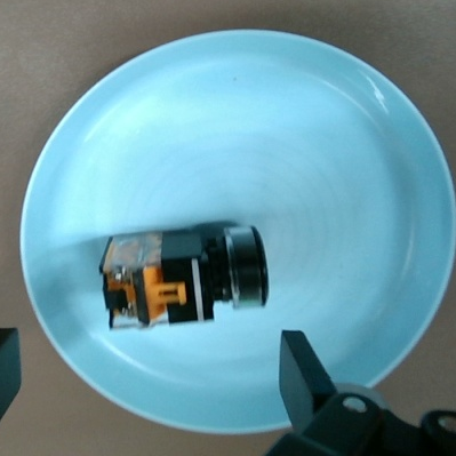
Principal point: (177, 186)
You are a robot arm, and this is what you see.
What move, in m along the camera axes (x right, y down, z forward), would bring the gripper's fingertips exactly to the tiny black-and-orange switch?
(0.013, -0.027, 0.007)
